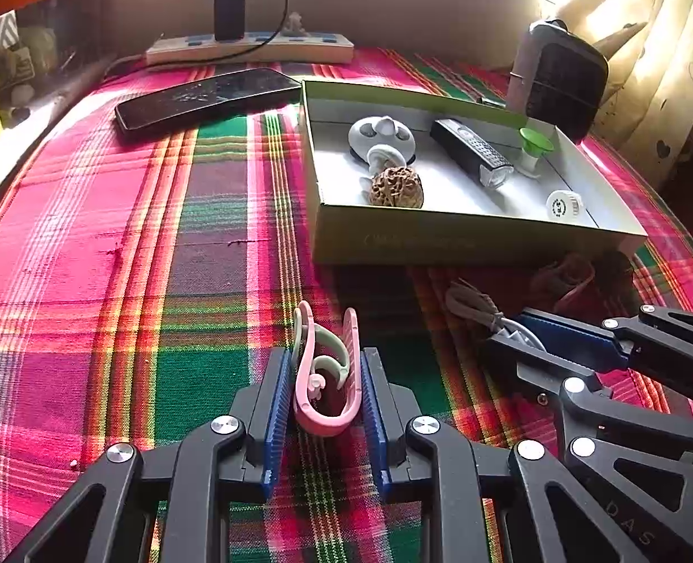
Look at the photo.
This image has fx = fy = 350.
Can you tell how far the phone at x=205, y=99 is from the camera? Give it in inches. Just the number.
9.2

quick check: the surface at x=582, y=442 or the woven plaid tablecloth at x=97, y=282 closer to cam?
surface at x=582, y=442

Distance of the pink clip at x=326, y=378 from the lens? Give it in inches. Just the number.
4.5

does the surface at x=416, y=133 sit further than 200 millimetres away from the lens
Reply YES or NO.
YES

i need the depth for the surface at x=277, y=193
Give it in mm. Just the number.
188

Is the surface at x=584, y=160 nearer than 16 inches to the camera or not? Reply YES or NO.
YES

